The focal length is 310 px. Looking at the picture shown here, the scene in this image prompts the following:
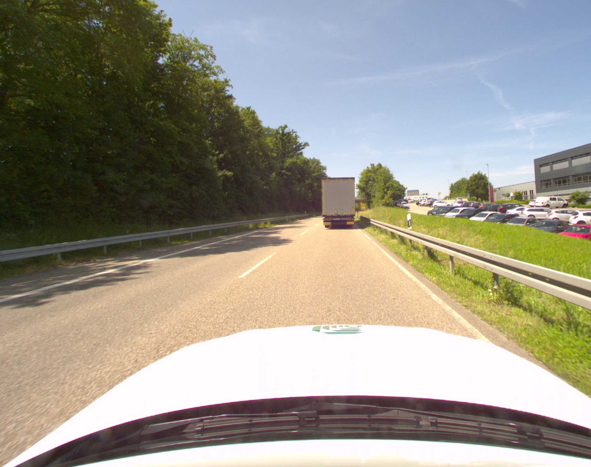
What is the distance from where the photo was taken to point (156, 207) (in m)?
23.1

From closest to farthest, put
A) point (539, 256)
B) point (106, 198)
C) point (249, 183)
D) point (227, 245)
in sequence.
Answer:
1. point (539, 256)
2. point (227, 245)
3. point (106, 198)
4. point (249, 183)

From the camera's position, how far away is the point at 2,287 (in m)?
8.39

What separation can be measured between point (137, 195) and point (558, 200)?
59.1 metres

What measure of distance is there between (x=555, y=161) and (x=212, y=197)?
67366mm

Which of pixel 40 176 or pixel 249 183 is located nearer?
pixel 40 176

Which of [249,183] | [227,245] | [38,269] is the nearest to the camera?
[38,269]

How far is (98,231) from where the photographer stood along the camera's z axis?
1756 cm

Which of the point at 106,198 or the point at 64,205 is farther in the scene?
the point at 106,198

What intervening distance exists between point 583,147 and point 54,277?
72547 mm

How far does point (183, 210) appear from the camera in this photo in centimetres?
2548

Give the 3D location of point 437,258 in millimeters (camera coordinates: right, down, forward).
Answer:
(4255, 735, 8829)

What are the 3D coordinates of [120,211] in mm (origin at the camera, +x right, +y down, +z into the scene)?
(-10682, -1442, 20701)

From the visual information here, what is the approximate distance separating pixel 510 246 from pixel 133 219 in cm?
2139

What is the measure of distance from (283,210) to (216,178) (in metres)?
35.6

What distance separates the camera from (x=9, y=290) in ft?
24.5

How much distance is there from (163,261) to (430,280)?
816 centimetres

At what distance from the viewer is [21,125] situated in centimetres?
1500

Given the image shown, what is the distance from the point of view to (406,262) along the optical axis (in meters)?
8.44

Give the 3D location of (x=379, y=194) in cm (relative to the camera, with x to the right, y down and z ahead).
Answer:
(1755, -788, 6167)

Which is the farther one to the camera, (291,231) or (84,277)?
(291,231)

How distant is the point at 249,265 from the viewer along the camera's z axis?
8840 mm

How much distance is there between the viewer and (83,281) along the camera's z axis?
7.99 meters
